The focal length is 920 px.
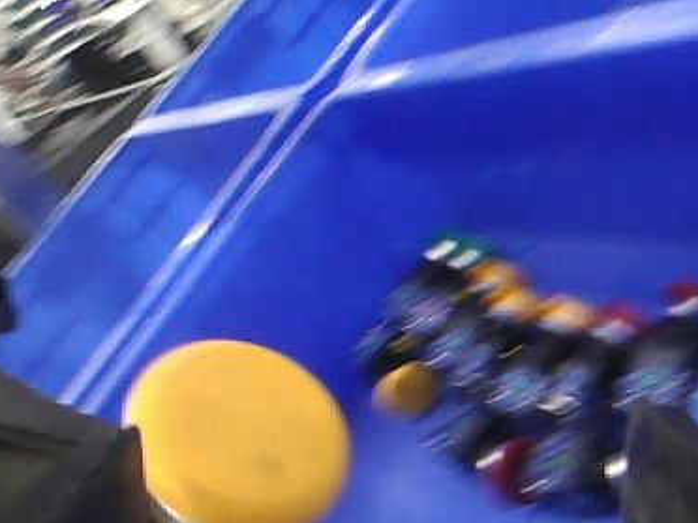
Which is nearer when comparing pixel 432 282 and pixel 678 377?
pixel 678 377

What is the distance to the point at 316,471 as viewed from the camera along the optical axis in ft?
0.51

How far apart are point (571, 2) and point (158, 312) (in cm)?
43.8

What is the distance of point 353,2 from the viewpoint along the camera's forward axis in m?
1.12

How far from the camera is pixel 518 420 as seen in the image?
1.746 feet

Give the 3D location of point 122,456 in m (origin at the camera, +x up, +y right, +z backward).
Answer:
(-0.022, -0.026, -0.106)

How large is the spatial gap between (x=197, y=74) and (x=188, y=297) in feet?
1.67

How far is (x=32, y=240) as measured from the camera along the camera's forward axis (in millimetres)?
1012

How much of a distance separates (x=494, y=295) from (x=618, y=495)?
0.574ft

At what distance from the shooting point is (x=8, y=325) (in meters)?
0.25

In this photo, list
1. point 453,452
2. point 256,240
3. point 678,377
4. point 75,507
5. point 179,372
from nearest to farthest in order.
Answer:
point 75,507, point 179,372, point 678,377, point 453,452, point 256,240

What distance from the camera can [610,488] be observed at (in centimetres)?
46.0

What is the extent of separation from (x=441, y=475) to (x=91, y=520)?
19.41 inches

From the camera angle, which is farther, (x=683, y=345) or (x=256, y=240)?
(x=256, y=240)

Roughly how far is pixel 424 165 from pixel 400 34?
108 mm

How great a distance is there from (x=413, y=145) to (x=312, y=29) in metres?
0.54

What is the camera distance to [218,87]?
1.07 metres

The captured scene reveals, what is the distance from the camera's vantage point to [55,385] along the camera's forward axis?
1005mm

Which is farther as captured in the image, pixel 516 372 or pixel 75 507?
pixel 516 372

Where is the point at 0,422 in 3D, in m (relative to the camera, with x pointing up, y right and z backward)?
(-0.033, -0.072, -0.195)

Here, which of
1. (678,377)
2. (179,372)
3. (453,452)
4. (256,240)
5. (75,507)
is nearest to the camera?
(75,507)

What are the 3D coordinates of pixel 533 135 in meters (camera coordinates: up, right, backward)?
(0.075, 0.110, -0.545)

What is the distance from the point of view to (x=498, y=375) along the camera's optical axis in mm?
552
